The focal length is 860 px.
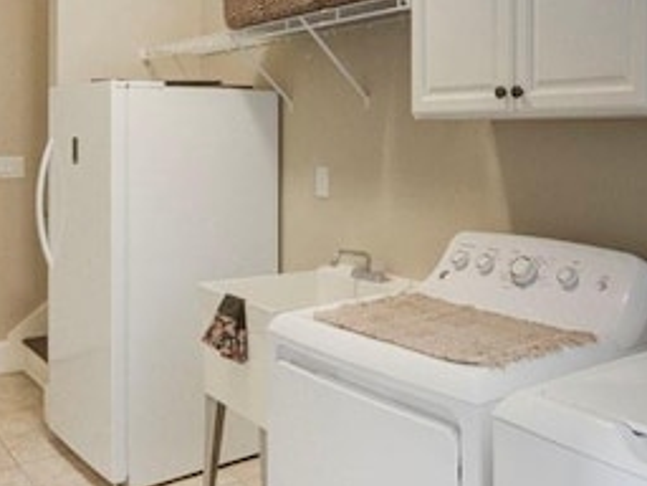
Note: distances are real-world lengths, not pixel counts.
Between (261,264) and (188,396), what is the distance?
1.97 feet

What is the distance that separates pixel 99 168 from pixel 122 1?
1137mm

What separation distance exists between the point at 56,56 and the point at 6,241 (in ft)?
4.69

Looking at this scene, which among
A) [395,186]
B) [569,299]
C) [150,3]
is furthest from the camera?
[150,3]

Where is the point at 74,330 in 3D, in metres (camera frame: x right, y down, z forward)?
(-1.01, 0.36, 3.49)

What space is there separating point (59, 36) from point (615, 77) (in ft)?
9.21

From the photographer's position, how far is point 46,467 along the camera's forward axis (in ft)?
11.6

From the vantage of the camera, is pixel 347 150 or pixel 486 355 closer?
pixel 486 355

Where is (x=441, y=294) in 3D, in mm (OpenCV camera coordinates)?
(308, 137, 2245)

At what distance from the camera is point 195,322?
11.1 ft

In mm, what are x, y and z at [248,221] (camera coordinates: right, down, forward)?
(-299, -83, 3464)

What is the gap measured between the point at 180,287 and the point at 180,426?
0.54 metres

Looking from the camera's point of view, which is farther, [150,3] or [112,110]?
[150,3]

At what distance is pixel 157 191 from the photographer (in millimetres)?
3227

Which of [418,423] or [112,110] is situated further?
[112,110]

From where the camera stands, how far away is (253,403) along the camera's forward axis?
254 cm

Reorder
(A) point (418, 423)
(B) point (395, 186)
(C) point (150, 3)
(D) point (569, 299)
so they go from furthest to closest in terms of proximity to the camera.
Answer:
(C) point (150, 3), (B) point (395, 186), (D) point (569, 299), (A) point (418, 423)

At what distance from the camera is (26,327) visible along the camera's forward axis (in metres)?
4.95

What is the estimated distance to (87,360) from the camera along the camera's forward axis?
11.1 ft

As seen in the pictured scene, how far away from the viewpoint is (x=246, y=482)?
3346 millimetres

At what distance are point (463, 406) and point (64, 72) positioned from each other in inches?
116

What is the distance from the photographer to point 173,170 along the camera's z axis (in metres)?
3.26

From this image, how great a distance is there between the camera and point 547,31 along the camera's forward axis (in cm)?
188
